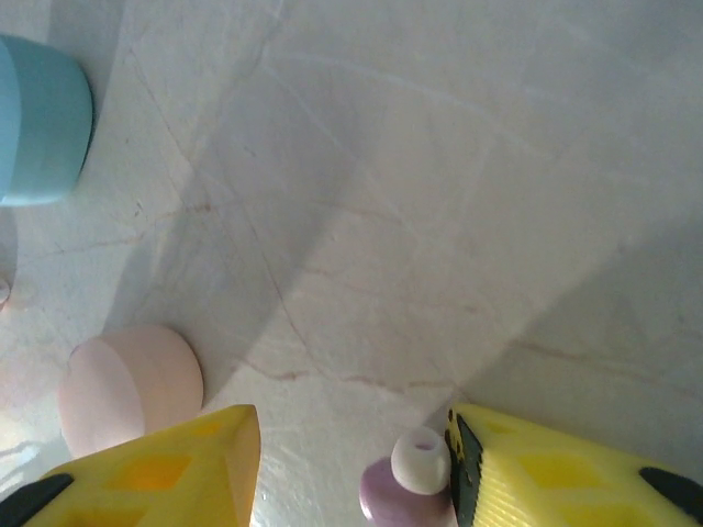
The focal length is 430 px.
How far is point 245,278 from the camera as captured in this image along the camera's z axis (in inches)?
4.80

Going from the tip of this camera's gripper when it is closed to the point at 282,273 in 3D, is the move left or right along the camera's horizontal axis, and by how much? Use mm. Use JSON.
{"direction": "left", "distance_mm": 18}

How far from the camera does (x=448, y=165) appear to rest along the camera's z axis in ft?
0.281

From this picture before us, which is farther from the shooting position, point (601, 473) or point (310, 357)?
point (310, 357)

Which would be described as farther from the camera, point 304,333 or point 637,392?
point 304,333

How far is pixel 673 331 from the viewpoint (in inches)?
2.74

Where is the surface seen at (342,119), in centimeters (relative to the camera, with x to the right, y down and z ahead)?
(-0.1, -3.3, 9.7)

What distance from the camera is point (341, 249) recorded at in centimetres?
10.3

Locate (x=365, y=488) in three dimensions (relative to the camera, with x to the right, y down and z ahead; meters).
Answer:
(0.004, 0.047, 0.091)

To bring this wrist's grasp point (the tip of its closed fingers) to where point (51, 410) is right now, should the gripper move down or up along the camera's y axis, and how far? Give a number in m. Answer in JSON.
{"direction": "down", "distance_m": 0.037}

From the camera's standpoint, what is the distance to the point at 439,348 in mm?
93

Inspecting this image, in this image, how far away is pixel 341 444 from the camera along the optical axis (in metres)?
0.112

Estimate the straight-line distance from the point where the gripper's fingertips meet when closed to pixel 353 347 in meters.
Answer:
0.019

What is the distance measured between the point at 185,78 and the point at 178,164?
0.025 metres

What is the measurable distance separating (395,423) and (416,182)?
0.056 m

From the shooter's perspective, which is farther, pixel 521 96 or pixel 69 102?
pixel 69 102

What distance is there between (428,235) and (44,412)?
0.228 m

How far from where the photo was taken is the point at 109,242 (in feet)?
0.520

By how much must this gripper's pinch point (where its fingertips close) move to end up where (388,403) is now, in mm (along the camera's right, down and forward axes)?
(8, -2, 9)

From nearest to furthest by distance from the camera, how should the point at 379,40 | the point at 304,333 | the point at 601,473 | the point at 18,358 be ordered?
1. the point at 601,473
2. the point at 379,40
3. the point at 304,333
4. the point at 18,358

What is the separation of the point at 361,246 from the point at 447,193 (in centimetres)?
2.3

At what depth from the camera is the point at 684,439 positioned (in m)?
0.071

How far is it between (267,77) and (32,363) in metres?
0.201

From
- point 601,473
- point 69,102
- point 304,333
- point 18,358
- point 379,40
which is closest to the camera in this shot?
point 601,473

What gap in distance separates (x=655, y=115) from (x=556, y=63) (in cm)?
1.8

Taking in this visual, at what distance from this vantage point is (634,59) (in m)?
0.067

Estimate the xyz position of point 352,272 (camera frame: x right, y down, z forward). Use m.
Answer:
(0.001, 0.002, 0.102)
